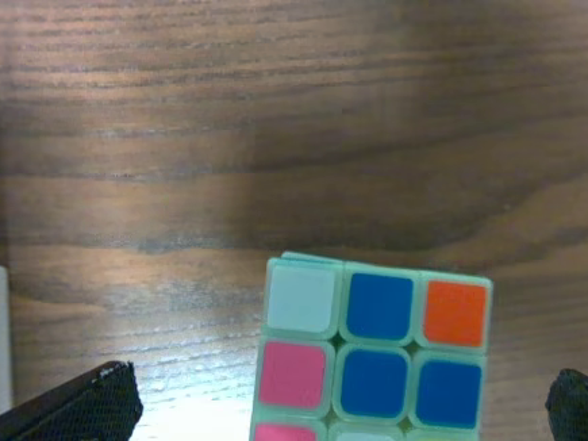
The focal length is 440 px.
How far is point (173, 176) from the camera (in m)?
0.16
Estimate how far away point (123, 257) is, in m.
0.16
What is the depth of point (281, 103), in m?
0.16
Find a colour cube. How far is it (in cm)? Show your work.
Position in the image: (366, 411)
Edges: (257, 366), (481, 389)
Size in pixels = √((481 − 257)² + (389 − 366)²) = 225 px
Real size ≈ 5.4 cm
Distance from the camera = focal length × real size ÷ size in pixels = 440 × 5.4 ÷ 225 = 10.6 cm
